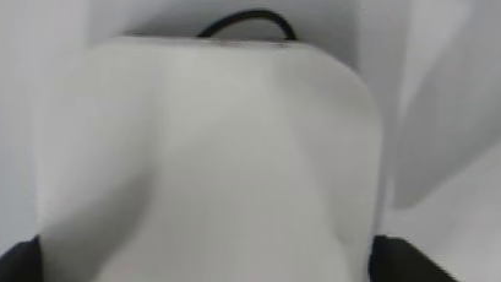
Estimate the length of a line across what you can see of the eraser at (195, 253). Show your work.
Actual size ~ 6.0 cm
Opposite edges: (43, 253), (368, 253)
Size in the image = 368 - 43 = 325 px
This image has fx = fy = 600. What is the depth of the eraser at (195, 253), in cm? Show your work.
Depth = focal length * actual size / size in the image = 600 * 6.0 / 325 = 11.1 cm
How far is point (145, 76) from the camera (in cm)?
10.2
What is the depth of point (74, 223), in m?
0.109
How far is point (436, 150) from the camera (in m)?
0.141
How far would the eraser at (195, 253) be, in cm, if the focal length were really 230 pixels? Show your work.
Depth = focal length * actual size / size in the image = 230 * 6.0 / 325 = 4.2 cm
